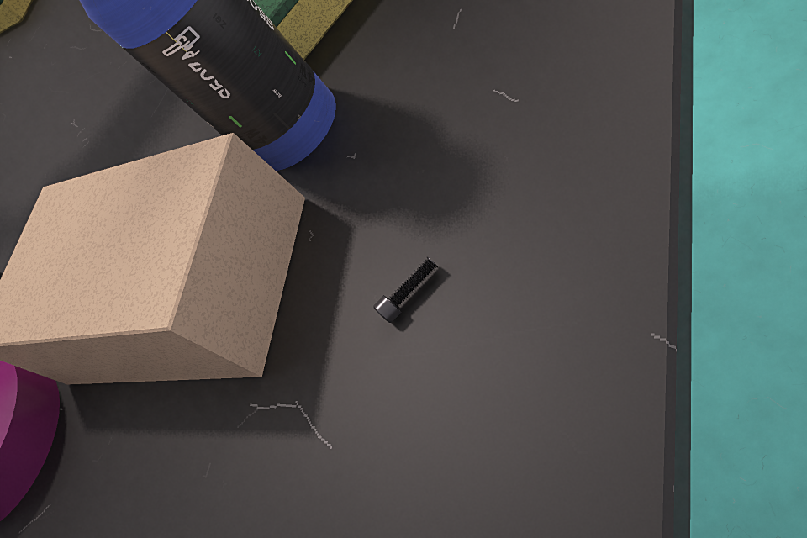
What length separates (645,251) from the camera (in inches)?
6.80

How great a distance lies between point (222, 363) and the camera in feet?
0.690

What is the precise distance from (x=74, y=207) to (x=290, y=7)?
123 mm

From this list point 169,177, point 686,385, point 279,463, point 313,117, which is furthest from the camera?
point 313,117

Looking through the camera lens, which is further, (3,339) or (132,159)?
(132,159)

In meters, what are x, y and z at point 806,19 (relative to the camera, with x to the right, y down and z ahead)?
(0.648, -0.401, 1.034)

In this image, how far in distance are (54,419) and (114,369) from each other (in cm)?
5.0

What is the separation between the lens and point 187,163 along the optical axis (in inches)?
8.78

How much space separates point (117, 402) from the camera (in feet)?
0.821

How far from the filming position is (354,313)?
0.697 feet

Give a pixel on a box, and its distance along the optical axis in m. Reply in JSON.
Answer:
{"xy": [152, 269], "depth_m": 0.204}

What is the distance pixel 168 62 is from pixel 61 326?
96mm

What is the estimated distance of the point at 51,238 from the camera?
0.806 ft

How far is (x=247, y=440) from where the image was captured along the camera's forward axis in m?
0.210

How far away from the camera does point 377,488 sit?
0.179 metres

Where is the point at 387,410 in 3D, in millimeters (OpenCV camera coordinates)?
(-5, 42, 189)

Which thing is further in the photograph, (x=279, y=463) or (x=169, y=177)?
(x=169, y=177)

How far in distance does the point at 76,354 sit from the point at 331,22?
0.590 feet
